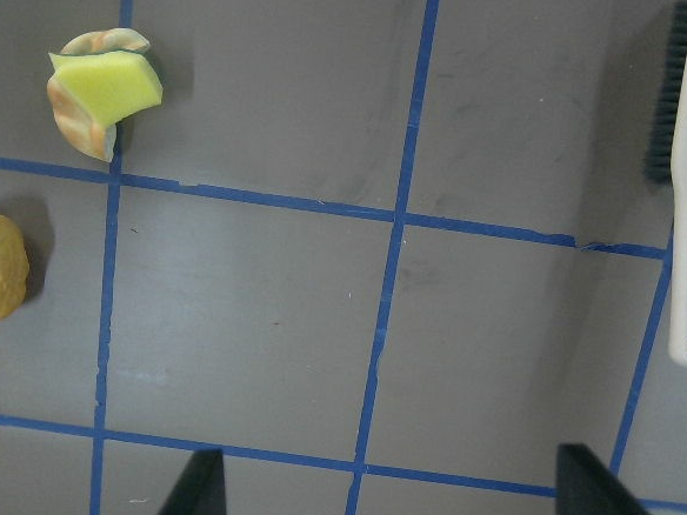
Question: What's the distance to the spot at pixel (x=497, y=494) from the camera position? No need to be exact. Write numbers in words.
Answer: Fifty-one centimetres

Question: How far away from the viewer does the spot at pixel (x=434, y=88) sit? No need to be exact. Write numbers in words.
Answer: Forty-four centimetres

Question: Measured from the camera, is the spot at pixel (x=599, y=509) farther than the spot at pixel (x=95, y=35)?
Answer: No

Question: Check which of the spot at pixel (x=469, y=329) and the spot at pixel (x=125, y=58) is farther from the camera.
Answer: The spot at pixel (x=469, y=329)

Question: Estimate the distance from the camera to the spot at pixel (x=507, y=105). No need to be exact. Write numbers in words.
Answer: Forty-five centimetres

Question: Could you work out the distance between the spot at pixel (x=599, y=509) and the spot at pixel (x=469, y=329)? No need to be exact. Write numbers in words.
Answer: Thirty-seven centimetres

Question: Give an estimate of the distance between the spot at pixel (x=434, y=88) and the spot at pixel (x=497, y=494). No need to be exact. Write numbers in words.
Answer: Thirty-seven centimetres

